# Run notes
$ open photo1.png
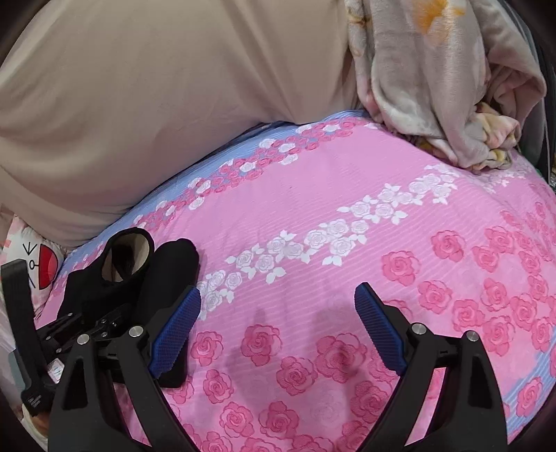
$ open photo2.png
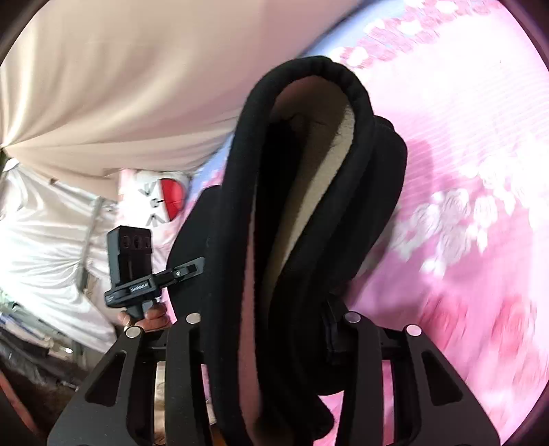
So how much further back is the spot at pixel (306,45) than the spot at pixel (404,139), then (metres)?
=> 0.160 metres
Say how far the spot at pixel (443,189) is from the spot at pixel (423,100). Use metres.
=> 0.094 metres
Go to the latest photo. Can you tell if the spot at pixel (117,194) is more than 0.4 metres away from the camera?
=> yes
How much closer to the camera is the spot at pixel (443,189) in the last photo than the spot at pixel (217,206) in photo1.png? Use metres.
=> 0.238 metres
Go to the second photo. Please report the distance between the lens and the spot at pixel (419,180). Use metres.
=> 0.125 metres
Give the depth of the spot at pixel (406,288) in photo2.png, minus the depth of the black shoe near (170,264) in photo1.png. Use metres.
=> -0.100 metres
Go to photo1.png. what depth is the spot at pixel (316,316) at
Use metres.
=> 0.161 metres
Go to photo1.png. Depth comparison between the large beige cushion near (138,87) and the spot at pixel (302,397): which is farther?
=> the large beige cushion near (138,87)
